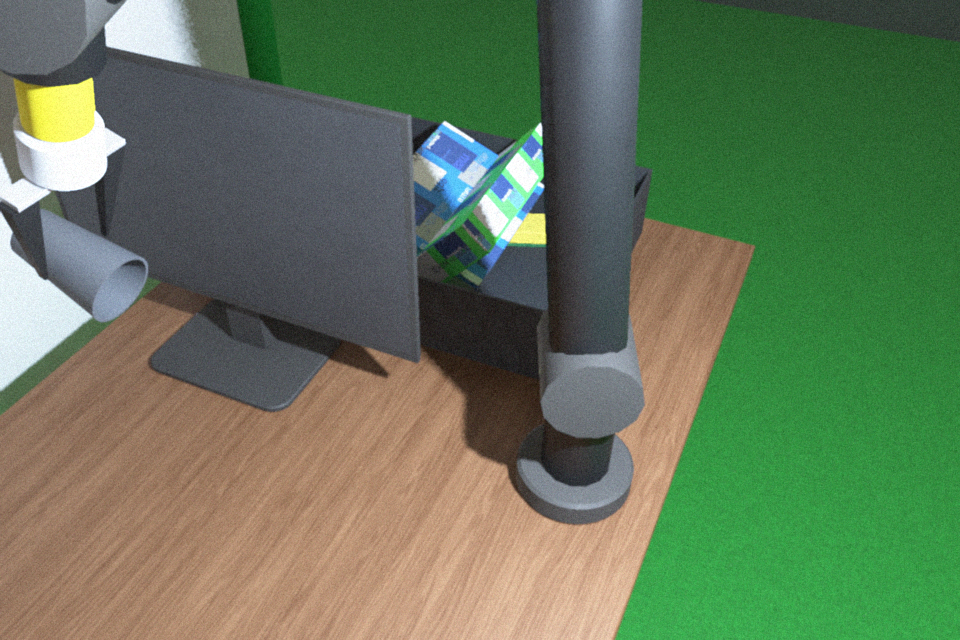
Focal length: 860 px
From the monitor seen at x=260, y=221, how far is the cup seen at x=89, y=267? A rough figure will do. Spell it out.
twenty-five centimetres
I want to know how far the box seen at x=485, y=211 is from the camera. A rough figure will do. Spell it out.
one hundred seventeen centimetres
need distance the box seen at x=485, y=211 to point x=530, y=500
A rough figure will do. Spell it out.
forty centimetres
does the monitor seen at x=260, y=221 sit further than 50 centimetres away from the lens
yes
Find which of point x=781, y=218 and the cup seen at x=89, y=267 lies farther from the camera.
point x=781, y=218
